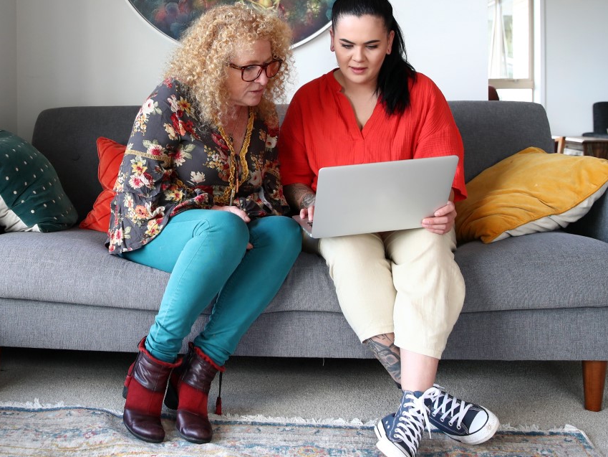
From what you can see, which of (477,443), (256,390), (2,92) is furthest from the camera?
(2,92)

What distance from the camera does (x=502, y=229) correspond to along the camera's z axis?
1.91 meters

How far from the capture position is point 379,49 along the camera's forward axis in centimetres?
183

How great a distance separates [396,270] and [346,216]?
20 centimetres

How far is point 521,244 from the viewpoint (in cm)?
184

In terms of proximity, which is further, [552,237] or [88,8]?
[88,8]

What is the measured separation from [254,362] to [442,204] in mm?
795

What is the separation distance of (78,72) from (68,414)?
4.76 feet

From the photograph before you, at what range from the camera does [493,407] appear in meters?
1.83

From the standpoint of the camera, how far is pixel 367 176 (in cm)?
150

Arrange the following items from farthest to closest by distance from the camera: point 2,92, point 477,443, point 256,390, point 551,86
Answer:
1. point 551,86
2. point 2,92
3. point 256,390
4. point 477,443

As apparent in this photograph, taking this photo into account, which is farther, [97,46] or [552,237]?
[97,46]

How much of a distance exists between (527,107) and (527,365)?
0.87 meters

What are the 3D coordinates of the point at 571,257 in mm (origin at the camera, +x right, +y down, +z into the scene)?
(655, 72, 1773)

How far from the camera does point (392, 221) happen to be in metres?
1.63

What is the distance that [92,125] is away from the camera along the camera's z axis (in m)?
2.37

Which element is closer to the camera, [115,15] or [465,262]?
[465,262]

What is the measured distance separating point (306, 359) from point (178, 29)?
1323 mm

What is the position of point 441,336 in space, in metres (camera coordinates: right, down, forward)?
(0.30, 0.24, 1.56)

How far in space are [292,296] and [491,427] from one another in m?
0.55

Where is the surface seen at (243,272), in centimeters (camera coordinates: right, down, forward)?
(-15, 11, 167)

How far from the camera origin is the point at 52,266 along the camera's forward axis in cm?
172

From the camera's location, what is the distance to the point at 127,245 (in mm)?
1725
